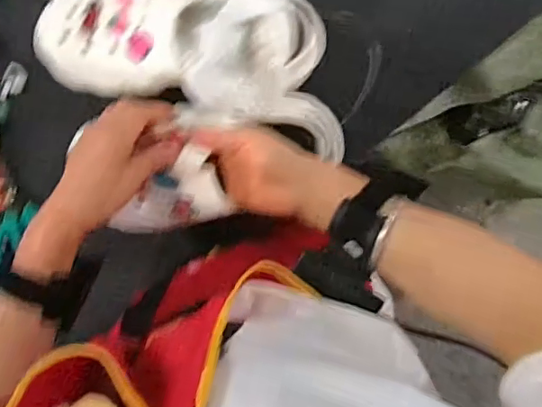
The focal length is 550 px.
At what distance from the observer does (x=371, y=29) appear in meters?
0.643

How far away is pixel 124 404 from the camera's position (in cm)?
25.8

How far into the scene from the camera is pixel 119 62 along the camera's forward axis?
1.608ft

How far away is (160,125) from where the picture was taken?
0.449m

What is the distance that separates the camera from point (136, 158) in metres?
0.440

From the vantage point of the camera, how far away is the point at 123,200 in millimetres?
439

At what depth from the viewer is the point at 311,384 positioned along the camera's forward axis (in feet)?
0.854

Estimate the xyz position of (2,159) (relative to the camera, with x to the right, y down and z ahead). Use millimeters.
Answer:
(-294, -48, 564)

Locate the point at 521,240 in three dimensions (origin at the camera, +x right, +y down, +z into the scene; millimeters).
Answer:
(591, 79, 1458)

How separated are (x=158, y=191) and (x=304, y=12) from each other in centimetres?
21.1

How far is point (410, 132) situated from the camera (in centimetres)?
78.1

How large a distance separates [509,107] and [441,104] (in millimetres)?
95

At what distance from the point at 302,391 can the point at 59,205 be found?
0.807ft

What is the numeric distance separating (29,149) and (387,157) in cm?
47.2

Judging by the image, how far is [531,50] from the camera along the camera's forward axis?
76.6 cm

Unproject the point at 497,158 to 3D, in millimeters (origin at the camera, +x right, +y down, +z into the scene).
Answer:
(308, -68, 825)
